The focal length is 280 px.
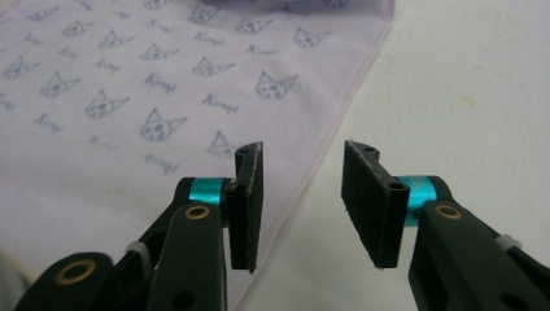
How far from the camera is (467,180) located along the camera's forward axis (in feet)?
0.48

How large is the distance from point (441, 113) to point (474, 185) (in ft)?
0.16

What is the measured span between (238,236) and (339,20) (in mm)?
216

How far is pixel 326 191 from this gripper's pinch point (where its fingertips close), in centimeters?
4.4

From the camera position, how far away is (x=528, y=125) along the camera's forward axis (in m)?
0.16

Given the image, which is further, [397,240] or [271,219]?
[271,219]

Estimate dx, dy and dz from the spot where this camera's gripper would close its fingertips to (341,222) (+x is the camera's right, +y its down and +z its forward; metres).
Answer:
(0.024, 0.027, 0.028)

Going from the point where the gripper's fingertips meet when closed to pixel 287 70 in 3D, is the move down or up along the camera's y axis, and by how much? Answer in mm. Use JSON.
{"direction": "up", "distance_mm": 68}

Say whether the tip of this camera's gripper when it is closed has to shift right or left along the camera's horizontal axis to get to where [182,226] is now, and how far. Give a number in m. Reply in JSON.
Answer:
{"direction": "left", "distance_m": 0.030}

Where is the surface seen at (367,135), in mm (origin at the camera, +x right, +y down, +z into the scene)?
(55, -12, 167)

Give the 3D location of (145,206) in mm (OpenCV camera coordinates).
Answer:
(-71, 29, 155)

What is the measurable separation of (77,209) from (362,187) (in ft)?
0.52

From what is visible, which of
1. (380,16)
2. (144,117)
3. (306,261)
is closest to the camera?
(306,261)

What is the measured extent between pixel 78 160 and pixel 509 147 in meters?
0.26

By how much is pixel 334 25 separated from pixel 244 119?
118 mm

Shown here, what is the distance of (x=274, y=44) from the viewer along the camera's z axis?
0.22 meters

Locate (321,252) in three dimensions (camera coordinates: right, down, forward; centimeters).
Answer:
(2.2, 4.6, 13.3)

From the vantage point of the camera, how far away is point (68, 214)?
157 millimetres

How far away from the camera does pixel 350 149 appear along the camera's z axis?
0.10m

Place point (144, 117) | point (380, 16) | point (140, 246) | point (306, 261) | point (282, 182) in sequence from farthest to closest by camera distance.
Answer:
1. point (380, 16)
2. point (144, 117)
3. point (282, 182)
4. point (306, 261)
5. point (140, 246)

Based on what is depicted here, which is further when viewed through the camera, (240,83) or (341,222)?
(240,83)

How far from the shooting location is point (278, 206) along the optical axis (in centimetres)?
14.8

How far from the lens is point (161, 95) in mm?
203

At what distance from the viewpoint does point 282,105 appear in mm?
187

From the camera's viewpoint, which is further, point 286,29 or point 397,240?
point 286,29

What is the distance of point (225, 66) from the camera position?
0.702 feet

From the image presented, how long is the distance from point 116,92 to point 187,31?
8.2 centimetres
